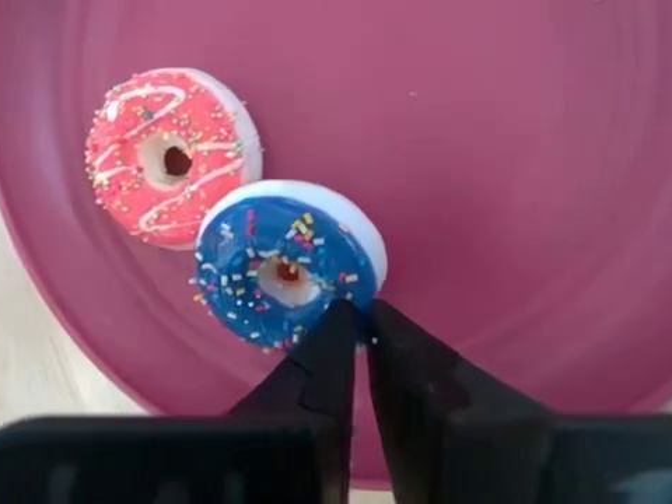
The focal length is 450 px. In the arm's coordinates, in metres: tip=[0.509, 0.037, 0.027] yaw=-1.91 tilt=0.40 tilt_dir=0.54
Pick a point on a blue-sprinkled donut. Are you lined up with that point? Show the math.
Blue-sprinkled donut: at (290, 254)
Going straight down, the gripper lands at: (376, 307)
Gap right in the image ≈ -0.015 m
Gap up in the image ≈ 0.019 m
Image right, in the arm's axes = (cos(yaw), sin(yaw)) = (cos(-1.91), sin(-1.91)) = (-0.333, -0.943)
Image up, in the arm's axes = (-sin(yaw), cos(yaw)) = (0.943, -0.333)
Move = gap right * image right + gap up * image up = -0.015 * (-0.333, -0.943) + 0.019 * (0.943, -0.333) = (0.023, 0.008) m
Goal = tip + move = (0.509, 0.037) + (0.023, 0.008) = (0.532, 0.045) m
Length of the move = sqrt(0.023^2 + 0.008^2) = 0.024 m
Lined up (within 0.02 m)? 0.024 >= 0.02, so no
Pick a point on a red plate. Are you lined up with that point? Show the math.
Red plate: at (532, 128)
Going straight down, the gripper lands at: (376, 307)
Gap right in the image ≈ 0.039 m
Gap up in the image ≈ 0.049 m
Image right, in the arm's axes = (cos(yaw), sin(yaw)) = (cos(-1.91), sin(-1.91)) = (-0.333, -0.943)
Image up, in the arm's axes = (-sin(yaw), cos(yaw)) = (0.943, -0.333)
Move = gap right * image right + gap up * image up = 0.039 * (-0.333, -0.943) + 0.049 * (0.943, -0.333) = (0.033, -0.053) m
Goal = tip + move = (0.509, 0.037) + (0.033, -0.053) = (0.542, -0.016) m
Length of the move = sqrt(0.033^2 + (-0.053)^2) = 0.062 m
Lined up (within 0.02 m)? 0.062 >= 0.02, so no
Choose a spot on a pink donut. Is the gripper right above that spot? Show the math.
Pink donut: at (171, 142)
Going straight down, the gripper lands at: (376, 307)
Gap right in the image ≈ -0.054 m
Gap up in the image ≈ 0.047 m
Image right, in the arm's axes = (cos(yaw), sin(yaw)) = (cos(-1.91), sin(-1.91)) = (-0.333, -0.943)
Image up, in the arm's axes = (-sin(yaw), cos(yaw)) = (0.943, -0.333)
Move = gap right * image right + gap up * image up = -0.054 * (-0.333, -0.943) + 0.047 * (0.943, -0.333) = (0.062, 0.035) m
Goal = tip + move = (0.509, 0.037) + (0.062, 0.035) = (0.571, 0.072) m
Length of the move = sqrt(0.062^2 + 0.035^2) = 0.071 m
Lined up (within 0.02 m)? 0.071 >= 0.02, so no
